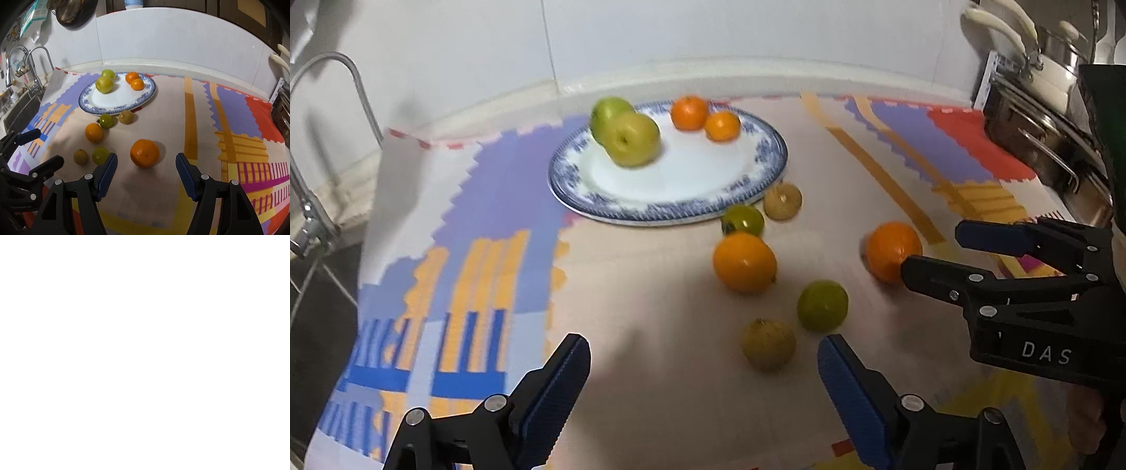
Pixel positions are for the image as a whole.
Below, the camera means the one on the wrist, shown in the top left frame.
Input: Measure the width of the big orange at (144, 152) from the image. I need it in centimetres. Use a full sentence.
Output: Edge to edge, the big orange at (144, 152) spans 4.0cm.
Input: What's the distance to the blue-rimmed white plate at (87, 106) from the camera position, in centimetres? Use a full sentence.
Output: The blue-rimmed white plate at (87, 106) appears at a camera distance of 24.3cm.
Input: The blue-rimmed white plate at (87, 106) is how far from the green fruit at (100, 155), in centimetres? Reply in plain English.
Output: Straight-line distance, the green fruit at (100, 155) to the blue-rimmed white plate at (87, 106): 15.0cm.
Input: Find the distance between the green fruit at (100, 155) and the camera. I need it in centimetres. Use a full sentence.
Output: From the lens, the green fruit at (100, 155) is about 14.9cm away.
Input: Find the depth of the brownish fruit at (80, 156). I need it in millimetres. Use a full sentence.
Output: The camera is separated from the brownish fruit at (80, 156) by 149mm.
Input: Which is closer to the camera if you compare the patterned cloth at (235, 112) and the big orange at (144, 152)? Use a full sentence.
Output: Of the patterned cloth at (235, 112) and the big orange at (144, 152), the one in front from the camera's view is the big orange.
